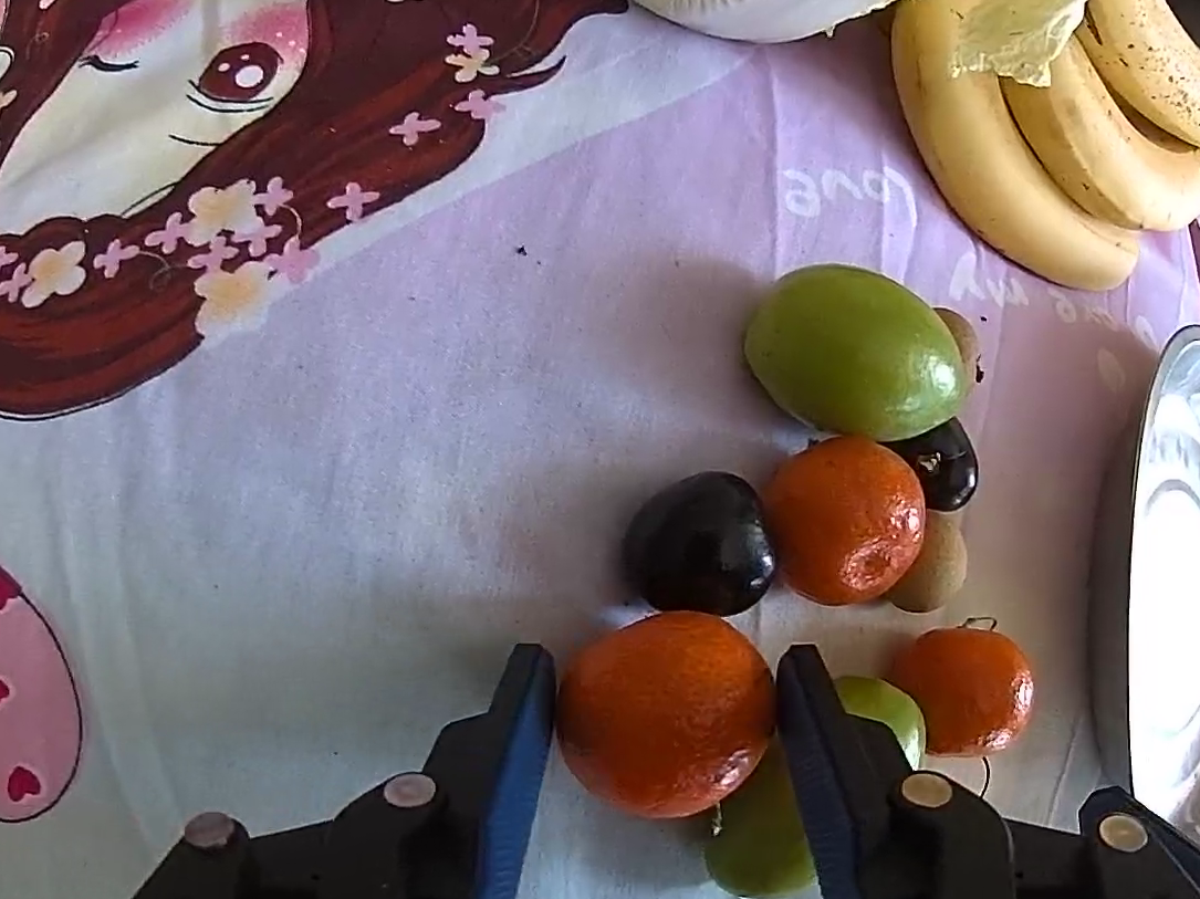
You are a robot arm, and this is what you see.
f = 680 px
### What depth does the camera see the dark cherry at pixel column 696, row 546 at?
approx. 12.8 cm

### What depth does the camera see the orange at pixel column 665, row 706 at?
approx. 10.6 cm

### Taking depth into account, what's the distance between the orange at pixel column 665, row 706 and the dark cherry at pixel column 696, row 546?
approx. 3.3 cm

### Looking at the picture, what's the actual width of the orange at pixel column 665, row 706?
approx. 3.9 cm

